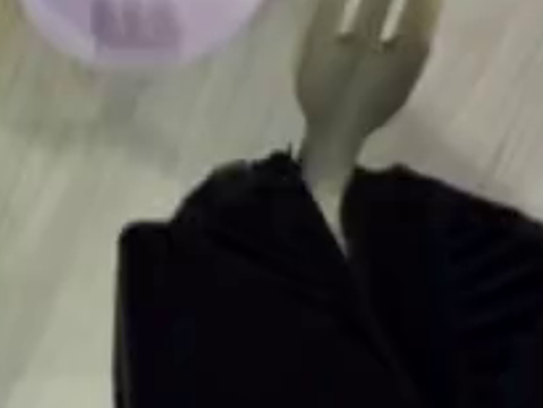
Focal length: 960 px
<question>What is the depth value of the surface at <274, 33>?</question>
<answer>About 30.1 cm from the camera.</answer>
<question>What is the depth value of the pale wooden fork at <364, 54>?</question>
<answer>About 20.3 cm from the camera.</answer>
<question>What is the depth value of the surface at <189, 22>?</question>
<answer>About 28.4 cm from the camera.</answer>
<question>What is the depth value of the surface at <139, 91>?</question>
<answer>About 30.1 cm from the camera.</answer>
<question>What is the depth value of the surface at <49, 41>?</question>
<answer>About 28.6 cm from the camera.</answer>
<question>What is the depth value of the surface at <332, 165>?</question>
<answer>About 21.0 cm from the camera.</answer>
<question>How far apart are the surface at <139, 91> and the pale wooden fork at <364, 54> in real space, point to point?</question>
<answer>I get 11.5 cm.</answer>
